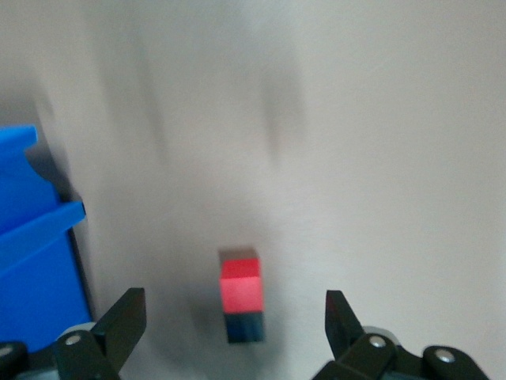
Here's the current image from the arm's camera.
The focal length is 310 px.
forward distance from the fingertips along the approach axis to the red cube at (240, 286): 9 cm
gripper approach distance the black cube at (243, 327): 9 cm
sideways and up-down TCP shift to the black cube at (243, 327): right by 0 cm / down by 6 cm
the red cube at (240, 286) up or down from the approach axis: down
